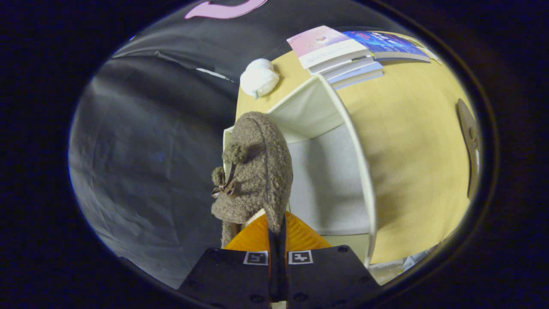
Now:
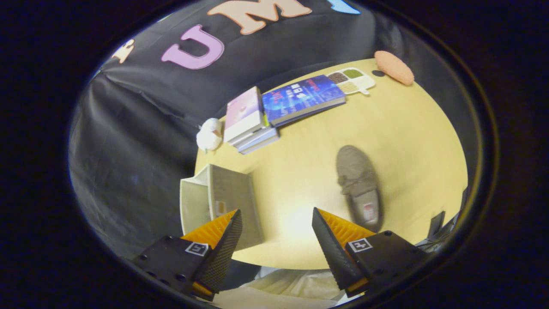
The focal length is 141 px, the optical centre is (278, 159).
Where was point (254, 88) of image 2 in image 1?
[324, 26]
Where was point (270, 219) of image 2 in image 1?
[396, 190]
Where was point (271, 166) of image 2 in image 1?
[386, 109]
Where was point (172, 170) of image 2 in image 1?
[200, 130]
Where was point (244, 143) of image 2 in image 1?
[337, 73]
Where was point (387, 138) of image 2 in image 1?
out of view
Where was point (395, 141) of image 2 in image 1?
out of view
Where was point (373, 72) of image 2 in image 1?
out of view
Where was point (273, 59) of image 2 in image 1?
[331, 11]
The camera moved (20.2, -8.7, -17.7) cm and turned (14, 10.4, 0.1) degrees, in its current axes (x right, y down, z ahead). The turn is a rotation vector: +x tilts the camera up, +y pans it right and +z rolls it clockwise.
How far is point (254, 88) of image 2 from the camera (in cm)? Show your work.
Match in image 1: (324, 26)
Lens distortion: too large to triangulate
Depth ≈ 51.7 cm
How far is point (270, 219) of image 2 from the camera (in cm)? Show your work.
Match in image 1: (396, 190)
Lens distortion: too large to triangulate
Depth ≈ 37.3 cm
